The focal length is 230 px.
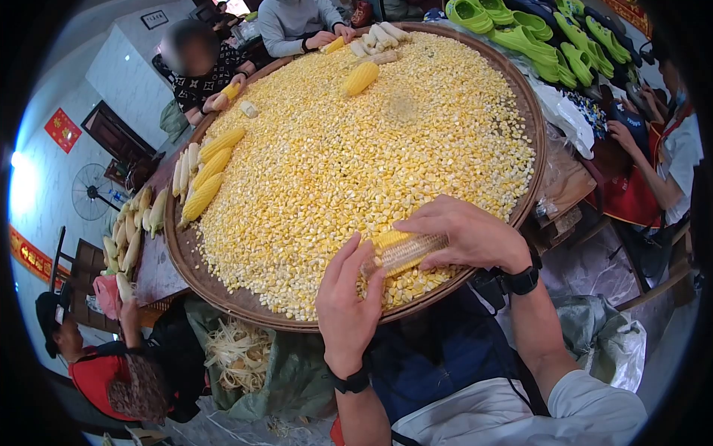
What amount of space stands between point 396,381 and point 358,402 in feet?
0.641

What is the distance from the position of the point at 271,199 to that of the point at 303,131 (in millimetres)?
203

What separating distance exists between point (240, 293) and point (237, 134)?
507 millimetres

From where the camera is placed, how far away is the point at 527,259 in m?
0.229

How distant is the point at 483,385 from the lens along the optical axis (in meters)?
0.319

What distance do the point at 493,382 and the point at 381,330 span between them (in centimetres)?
33.8

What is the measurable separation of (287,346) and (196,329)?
15.60 inches

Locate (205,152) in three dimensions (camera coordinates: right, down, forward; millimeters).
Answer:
(-490, -226, 604)

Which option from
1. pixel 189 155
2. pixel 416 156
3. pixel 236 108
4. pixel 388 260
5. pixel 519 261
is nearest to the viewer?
pixel 519 261

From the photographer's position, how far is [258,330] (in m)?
0.679

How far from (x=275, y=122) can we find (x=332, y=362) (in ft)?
2.132

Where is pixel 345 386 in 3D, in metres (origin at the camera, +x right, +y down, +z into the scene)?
(-0.016, 0.218, 0.251)

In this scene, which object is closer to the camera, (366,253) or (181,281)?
(366,253)

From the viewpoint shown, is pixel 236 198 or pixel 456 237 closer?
pixel 456 237

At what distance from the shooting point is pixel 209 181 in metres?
0.579

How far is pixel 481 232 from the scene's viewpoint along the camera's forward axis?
0.815ft

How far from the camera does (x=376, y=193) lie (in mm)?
427

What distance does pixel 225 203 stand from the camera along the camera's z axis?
0.558m

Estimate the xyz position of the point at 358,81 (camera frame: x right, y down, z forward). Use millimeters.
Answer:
(5, -387, 548)

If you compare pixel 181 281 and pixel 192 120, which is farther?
pixel 192 120

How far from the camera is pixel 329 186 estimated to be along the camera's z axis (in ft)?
1.562

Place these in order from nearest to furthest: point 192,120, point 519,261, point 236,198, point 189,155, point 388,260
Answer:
point 519,261
point 388,260
point 236,198
point 189,155
point 192,120

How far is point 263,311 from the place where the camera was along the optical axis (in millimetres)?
416
